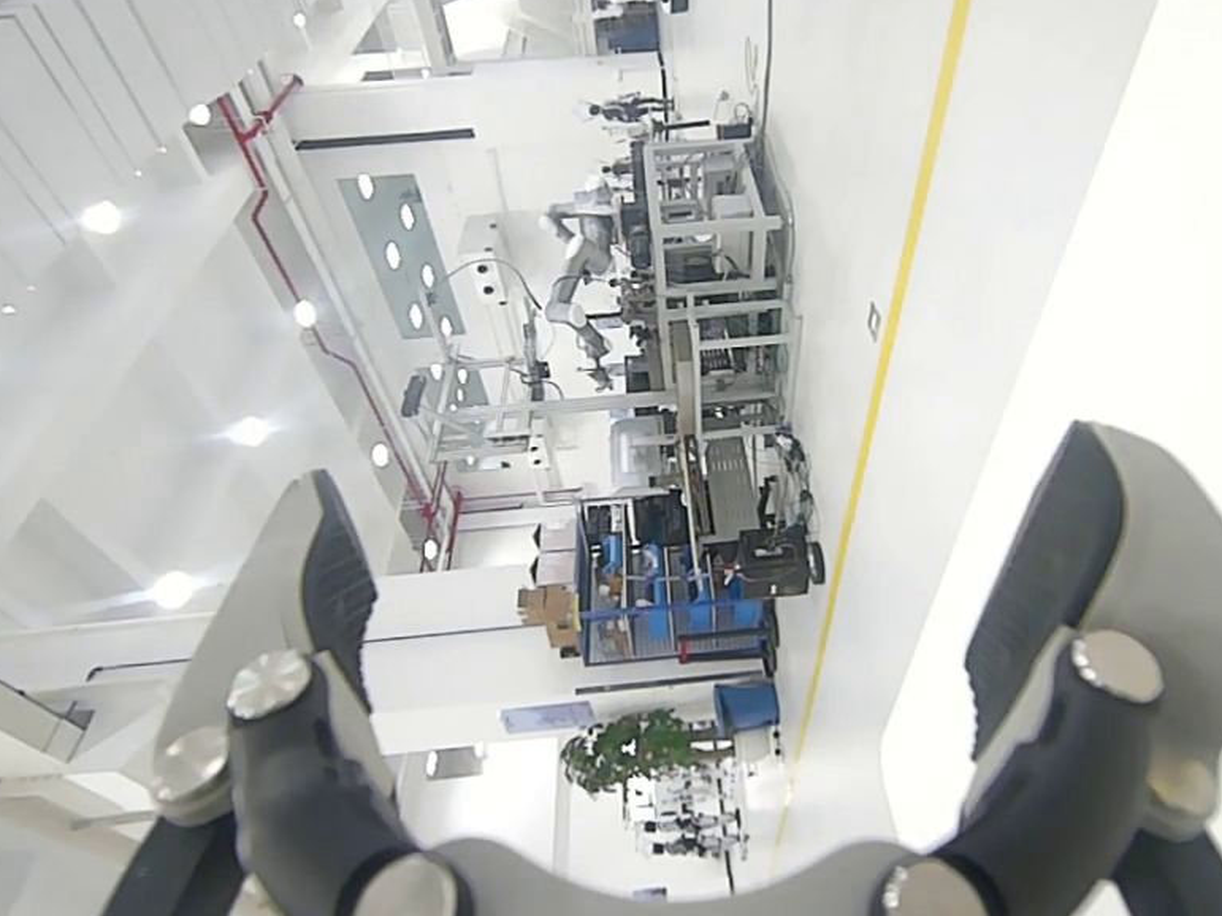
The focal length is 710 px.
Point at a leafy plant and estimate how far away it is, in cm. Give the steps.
Position in the image: (626, 755)
Edges: (570, 782), (685, 722)
Span in pixels = √((685 − 570)² + (782 − 722)²) = 130 px
Actual span ≈ 111.0 cm
Distance from the camera = focal length × actual span / span in pixels = 710 × 111.0 / 130 = 606.2 cm
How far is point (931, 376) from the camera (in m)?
2.414
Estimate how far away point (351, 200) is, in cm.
612.9
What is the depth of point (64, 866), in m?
4.627
